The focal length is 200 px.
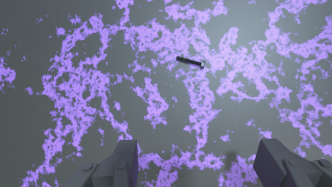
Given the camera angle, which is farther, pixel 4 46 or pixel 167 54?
pixel 4 46

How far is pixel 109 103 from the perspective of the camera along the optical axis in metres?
0.210

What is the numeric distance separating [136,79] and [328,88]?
0.569ft

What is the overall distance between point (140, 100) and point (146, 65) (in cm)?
3.6

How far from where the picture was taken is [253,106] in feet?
0.602

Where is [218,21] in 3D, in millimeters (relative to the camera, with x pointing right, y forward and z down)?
(50, 193, -69)

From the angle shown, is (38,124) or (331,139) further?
(38,124)

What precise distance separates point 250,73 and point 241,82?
1.1cm

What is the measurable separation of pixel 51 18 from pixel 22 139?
5.55 inches

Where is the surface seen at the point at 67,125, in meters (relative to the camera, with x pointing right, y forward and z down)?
(-0.106, 0.218, 0.035)

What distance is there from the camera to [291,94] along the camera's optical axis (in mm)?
178

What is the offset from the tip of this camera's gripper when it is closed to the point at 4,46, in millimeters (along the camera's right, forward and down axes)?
(-209, 121, -91)

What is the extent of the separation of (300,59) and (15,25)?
30.5 cm

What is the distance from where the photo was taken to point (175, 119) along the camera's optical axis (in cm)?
19.6

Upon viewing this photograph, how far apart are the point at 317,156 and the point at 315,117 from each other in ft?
0.108

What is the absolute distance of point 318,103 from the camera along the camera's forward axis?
0.570 feet

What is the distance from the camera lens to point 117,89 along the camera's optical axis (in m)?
0.209

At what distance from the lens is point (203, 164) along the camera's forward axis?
7.44 inches

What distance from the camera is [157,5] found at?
20.6 centimetres

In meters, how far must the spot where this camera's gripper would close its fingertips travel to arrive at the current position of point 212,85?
0.089

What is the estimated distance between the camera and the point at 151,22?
20.6 cm

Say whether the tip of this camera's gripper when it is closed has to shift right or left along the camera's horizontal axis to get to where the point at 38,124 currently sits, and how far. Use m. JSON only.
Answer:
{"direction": "left", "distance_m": 0.160}

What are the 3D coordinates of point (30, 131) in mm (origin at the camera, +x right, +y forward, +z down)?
(-152, 226, 42)
